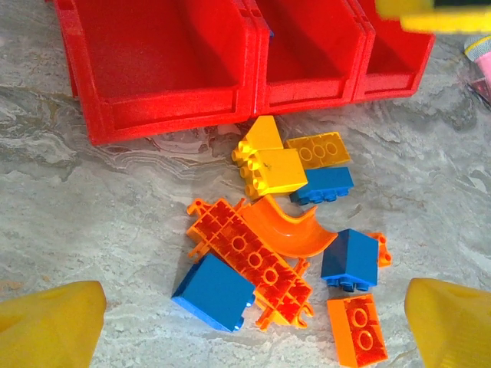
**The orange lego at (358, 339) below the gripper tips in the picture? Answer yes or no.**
yes

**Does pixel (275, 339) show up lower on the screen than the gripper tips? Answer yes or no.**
yes

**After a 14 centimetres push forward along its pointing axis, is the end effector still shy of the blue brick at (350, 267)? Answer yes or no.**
no

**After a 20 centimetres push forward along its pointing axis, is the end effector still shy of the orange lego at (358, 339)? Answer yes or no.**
no

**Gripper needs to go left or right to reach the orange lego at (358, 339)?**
right

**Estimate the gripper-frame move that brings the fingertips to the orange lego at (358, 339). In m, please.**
right: 0.079 metres, down: 0.128 metres, forward: 0.083 metres

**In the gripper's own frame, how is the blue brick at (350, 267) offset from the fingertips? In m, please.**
right: 0.075 metres, down: 0.085 metres, forward: 0.112 metres

